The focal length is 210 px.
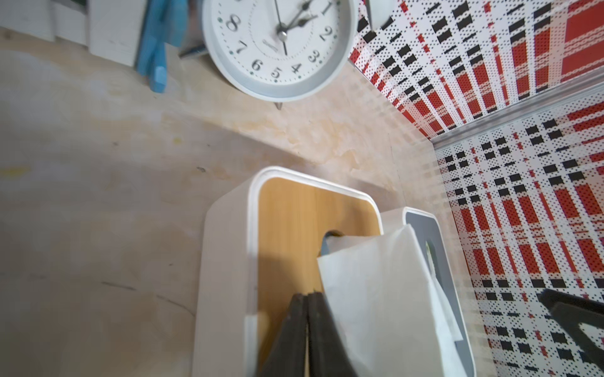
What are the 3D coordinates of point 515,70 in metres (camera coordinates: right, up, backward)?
(0.499, 0.259, -0.504)

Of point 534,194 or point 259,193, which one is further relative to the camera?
point 534,194

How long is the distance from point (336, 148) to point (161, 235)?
214 millimetres

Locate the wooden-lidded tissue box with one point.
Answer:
(225,261)

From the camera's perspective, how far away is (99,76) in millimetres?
120

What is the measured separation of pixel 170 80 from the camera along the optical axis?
0.148 m

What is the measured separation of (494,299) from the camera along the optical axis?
0.591 m

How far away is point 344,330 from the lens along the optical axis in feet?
0.300

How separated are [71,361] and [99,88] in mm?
124

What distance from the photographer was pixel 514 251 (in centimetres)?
57.8

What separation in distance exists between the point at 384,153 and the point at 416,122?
350mm

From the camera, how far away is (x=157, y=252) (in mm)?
117

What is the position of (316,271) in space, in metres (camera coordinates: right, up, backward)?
(0.006, -0.042, -0.110)

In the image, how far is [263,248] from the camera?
9.4 cm

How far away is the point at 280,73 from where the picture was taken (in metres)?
0.176

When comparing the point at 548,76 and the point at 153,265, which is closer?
the point at 153,265

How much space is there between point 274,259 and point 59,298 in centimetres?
9.2

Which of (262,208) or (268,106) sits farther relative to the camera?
(268,106)
